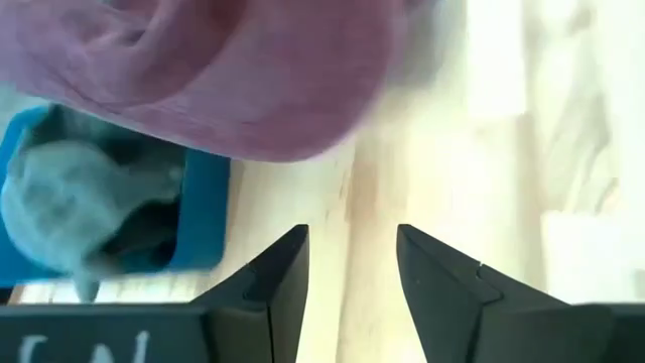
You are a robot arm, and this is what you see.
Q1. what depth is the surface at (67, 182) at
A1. 21.4 centimeters

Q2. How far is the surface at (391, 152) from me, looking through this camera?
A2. 28.8 centimeters

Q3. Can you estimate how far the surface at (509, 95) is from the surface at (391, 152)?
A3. 10.8 centimeters

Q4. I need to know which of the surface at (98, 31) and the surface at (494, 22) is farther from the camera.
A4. the surface at (494, 22)

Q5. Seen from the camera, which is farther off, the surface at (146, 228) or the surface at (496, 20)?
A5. the surface at (496, 20)

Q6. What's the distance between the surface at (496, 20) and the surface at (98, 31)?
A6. 31.6 centimeters

